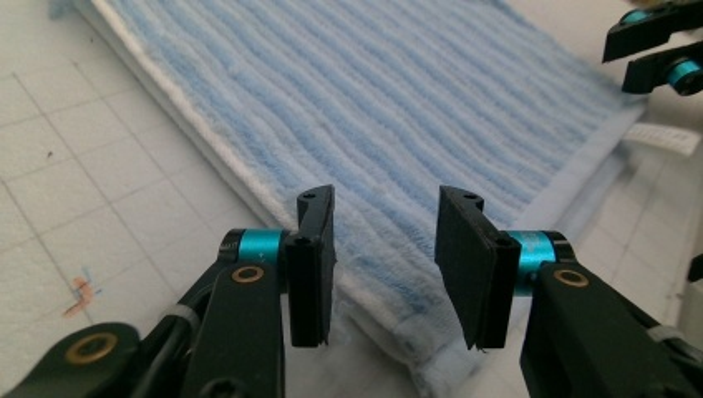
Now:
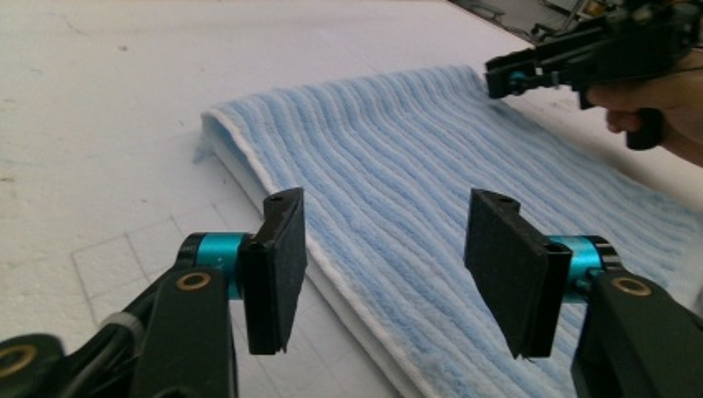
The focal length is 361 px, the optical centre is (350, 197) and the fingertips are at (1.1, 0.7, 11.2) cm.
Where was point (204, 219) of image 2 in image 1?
[61, 78]
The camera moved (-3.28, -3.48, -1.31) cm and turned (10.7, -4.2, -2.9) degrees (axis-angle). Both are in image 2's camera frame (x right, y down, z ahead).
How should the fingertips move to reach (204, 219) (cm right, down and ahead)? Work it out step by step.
In image 1: (61, 78)
Lens distortion: small
With the camera's turn undone = (61, 78) rotated by (-10.7, 4.2, 2.9) degrees = (117, 141)
Parallax in x = 117 - 204 = -87 px
Pixels from centre = 117 - 350 = -233 px
Depth = (focal length * move right - pixels from centre * move ahead) / parallax = (361 * (-3.28) - (-233) * (-1.31)) / (-87) = (-1184.08 - 305.23) / (-87) = -1489.31 / (-87) = 17.1 cm
Right of the camera = (x - centre x) * depth / focal length = (204 - 350) * 17.1 / 361 = -6.9 cm
Down from the camera = (y - centre y) * depth / focal length = (219 - 197) * 17.1 / 361 = 1.0 cm
From the fingertips = (right, down, depth) - fingertips = (-6.9, 1.0, 17.1) - (1.1, 0.7, 11.2) = (-8.0, 0.3, 5.9) cm
If I closed now, would that point be between the fingertips? no
